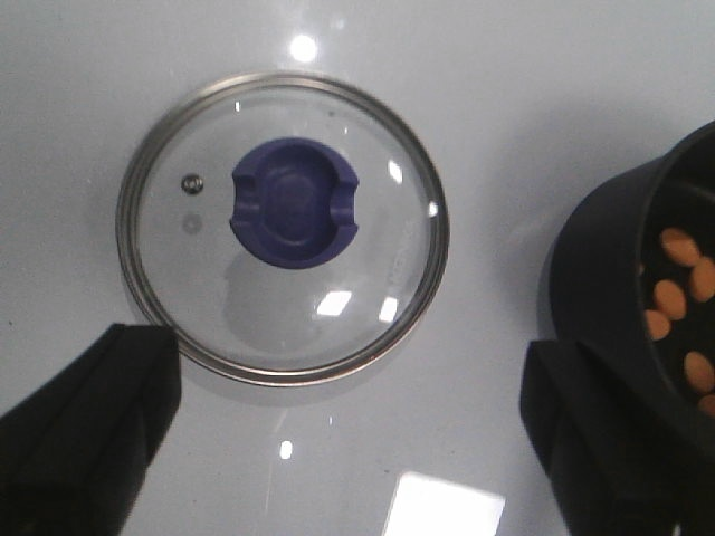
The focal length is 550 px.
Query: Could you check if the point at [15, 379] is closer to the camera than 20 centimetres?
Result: No
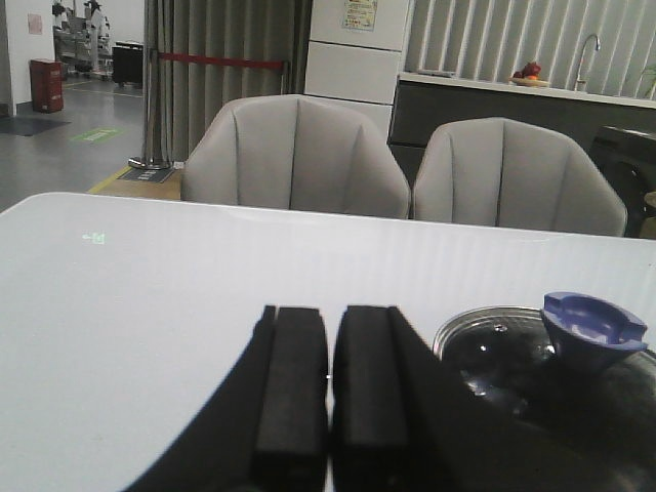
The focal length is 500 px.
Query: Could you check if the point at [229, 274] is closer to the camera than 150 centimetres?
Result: Yes
